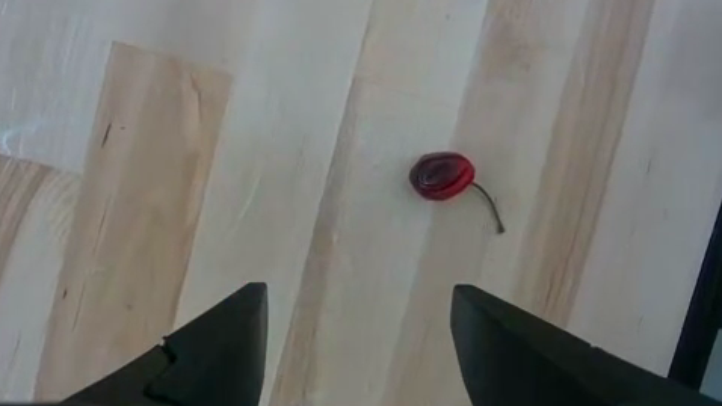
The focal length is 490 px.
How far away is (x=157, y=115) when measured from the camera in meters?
0.171

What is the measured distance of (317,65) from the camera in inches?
7.32

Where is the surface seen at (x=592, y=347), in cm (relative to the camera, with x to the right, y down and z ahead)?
(3.6, 2.2, 7.8)

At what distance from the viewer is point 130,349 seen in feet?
0.573

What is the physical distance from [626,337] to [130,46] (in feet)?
0.803

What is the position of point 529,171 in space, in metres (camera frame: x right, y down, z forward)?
(0.071, -0.013, 0.215)

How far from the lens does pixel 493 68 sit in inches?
8.12

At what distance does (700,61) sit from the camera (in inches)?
9.20

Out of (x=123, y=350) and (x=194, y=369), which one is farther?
(x=123, y=350)

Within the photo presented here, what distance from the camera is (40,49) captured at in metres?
0.159

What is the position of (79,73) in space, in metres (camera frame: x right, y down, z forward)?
(-0.098, -0.045, 0.163)

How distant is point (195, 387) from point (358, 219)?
138mm

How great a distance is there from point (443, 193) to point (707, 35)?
14.8cm

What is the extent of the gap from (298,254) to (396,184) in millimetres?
48

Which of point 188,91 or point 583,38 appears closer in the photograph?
point 188,91

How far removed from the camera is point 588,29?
0.712 ft

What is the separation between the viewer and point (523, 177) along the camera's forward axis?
0.702 ft

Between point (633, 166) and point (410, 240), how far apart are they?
109mm

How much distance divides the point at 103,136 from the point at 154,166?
0.067 feet

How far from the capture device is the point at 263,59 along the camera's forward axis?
180 mm

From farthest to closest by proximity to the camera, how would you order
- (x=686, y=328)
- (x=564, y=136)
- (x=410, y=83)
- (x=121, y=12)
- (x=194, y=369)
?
(x=686, y=328) > (x=564, y=136) > (x=410, y=83) > (x=121, y=12) > (x=194, y=369)

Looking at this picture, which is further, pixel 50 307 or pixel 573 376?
pixel 50 307

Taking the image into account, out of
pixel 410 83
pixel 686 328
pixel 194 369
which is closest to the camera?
pixel 194 369
